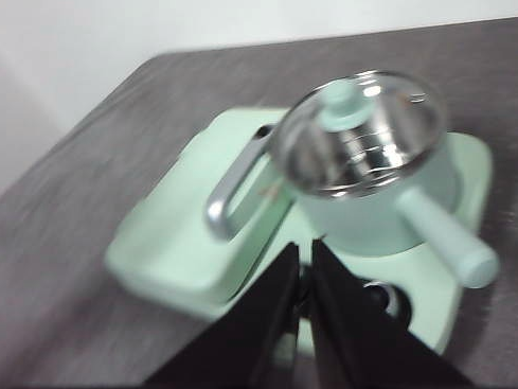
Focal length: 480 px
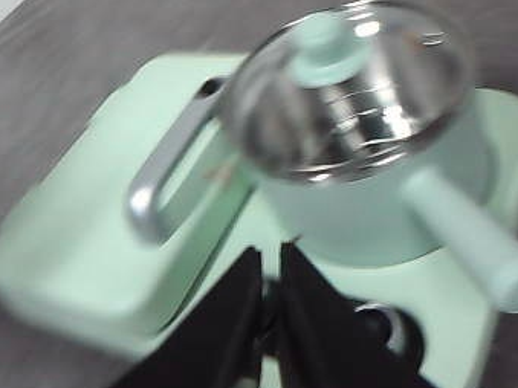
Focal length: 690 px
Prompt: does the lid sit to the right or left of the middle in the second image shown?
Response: right

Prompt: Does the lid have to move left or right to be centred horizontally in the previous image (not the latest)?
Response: left

